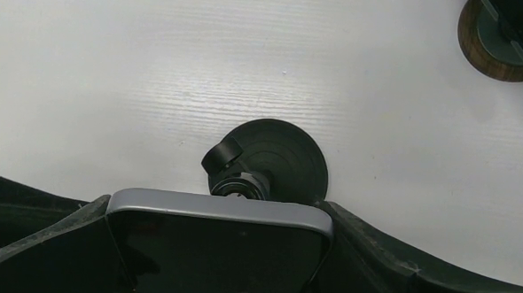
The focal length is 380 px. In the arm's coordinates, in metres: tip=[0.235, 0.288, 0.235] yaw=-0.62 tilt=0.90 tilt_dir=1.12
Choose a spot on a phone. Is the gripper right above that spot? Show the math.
Phone: at (223, 254)
Spot straight below the gripper: (218, 206)
Error right in the picture: about 0.010 m
Error up in the picture: about -0.012 m
Picture right, in the arm's axes = (cos(yaw), sin(yaw)) = (cos(-0.62), sin(-0.62)) = (0.814, -0.581)
Picture up, in the arm's axes = (-sin(yaw), cos(yaw)) = (0.581, 0.814)
Move = error right * picture right + error up * picture up = 0.010 * (0.814, -0.581) + (-0.012) * (0.581, 0.814) = (0.001, -0.016) m
New position = tip + move = (0.235, 0.288) + (0.001, -0.016) = (0.236, 0.272) m
Distance to move = sqrt(0.001^2 + (-0.016)^2) = 0.016 m
Lined up (within 0.02 m)? 0.016 < 0.02, so yes
